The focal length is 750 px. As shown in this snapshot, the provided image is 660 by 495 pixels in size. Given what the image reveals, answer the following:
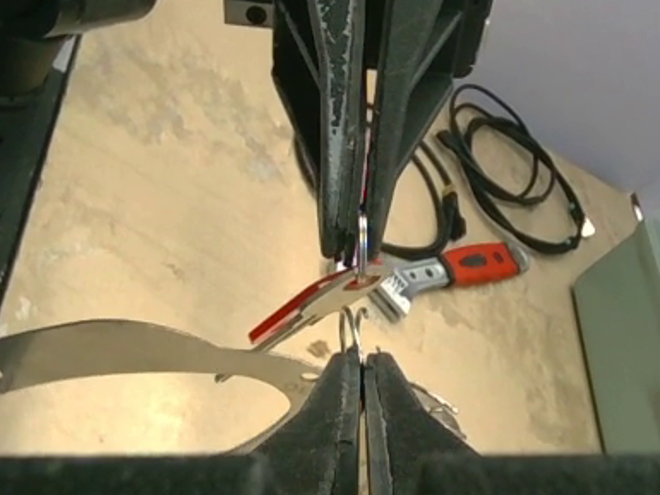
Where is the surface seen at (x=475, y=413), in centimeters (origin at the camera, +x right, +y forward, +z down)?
(11.3, 57.5, 12.7)

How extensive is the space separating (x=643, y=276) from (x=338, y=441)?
0.633 meters

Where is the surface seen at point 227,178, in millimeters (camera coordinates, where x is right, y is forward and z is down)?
(-73, 541, -50)

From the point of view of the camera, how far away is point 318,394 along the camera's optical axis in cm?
11.2

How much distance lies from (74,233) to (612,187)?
2.418 feet

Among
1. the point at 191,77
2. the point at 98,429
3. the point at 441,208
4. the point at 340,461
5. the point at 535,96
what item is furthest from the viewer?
the point at 535,96

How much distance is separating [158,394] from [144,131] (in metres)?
0.190

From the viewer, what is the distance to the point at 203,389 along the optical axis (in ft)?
1.453

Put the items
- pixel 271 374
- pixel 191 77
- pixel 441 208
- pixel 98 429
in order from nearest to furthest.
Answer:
pixel 98 429 < pixel 271 374 < pixel 191 77 < pixel 441 208

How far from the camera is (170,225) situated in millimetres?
490

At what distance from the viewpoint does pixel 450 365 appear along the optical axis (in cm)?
58.1

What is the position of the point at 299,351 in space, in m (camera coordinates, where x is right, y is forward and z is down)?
(-0.020, 0.497, 0.068)

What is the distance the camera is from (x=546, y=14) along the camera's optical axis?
76.0 cm

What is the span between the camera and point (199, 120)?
0.556m

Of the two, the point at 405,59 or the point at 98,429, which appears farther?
the point at 98,429

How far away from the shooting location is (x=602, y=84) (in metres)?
0.840

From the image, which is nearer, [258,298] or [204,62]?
[258,298]

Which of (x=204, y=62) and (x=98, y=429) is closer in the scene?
(x=98, y=429)

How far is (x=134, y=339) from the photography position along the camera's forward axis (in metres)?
0.424

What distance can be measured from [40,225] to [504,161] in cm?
52.4

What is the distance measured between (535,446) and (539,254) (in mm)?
223

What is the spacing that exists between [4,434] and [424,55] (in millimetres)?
291

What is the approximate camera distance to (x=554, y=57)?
0.805 meters
